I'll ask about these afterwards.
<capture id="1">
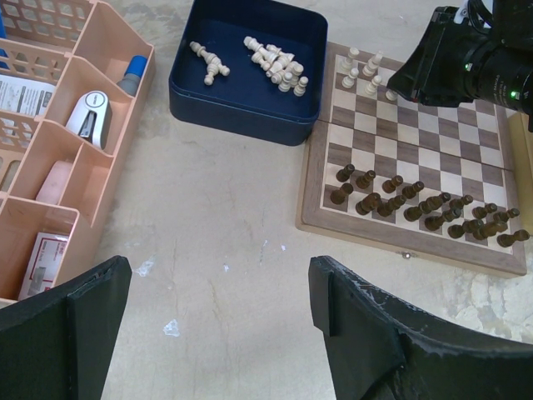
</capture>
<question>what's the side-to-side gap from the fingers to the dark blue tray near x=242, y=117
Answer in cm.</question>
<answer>0.8 right</answer>
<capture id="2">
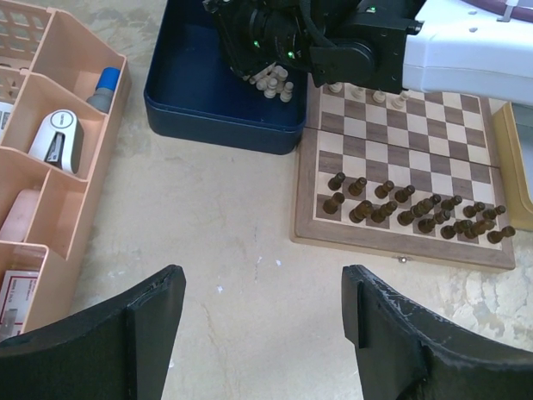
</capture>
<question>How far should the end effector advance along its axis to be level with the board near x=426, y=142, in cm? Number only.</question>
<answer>32.4</answer>
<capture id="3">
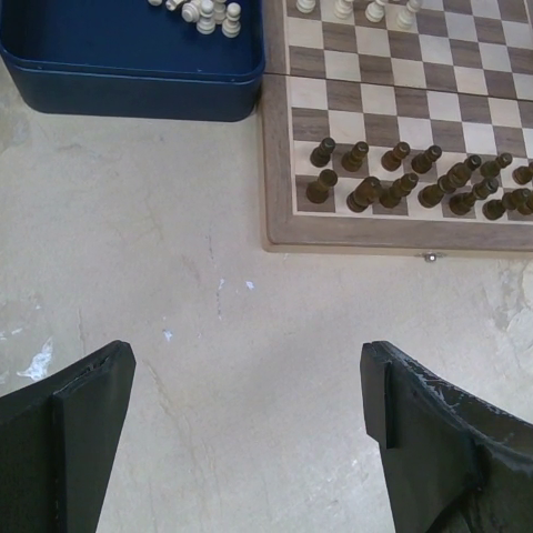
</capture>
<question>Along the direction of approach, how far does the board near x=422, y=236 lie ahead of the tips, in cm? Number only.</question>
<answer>19.6</answer>
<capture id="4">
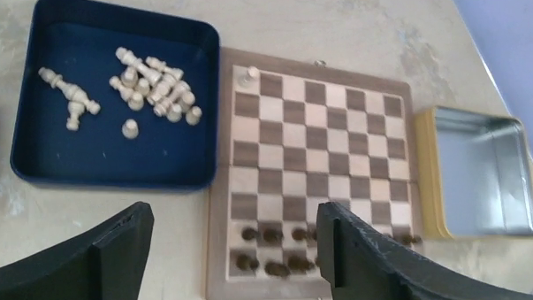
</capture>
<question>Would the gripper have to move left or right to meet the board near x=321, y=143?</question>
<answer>right</answer>
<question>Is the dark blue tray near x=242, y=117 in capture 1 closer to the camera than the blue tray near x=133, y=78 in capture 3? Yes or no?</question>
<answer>No</answer>
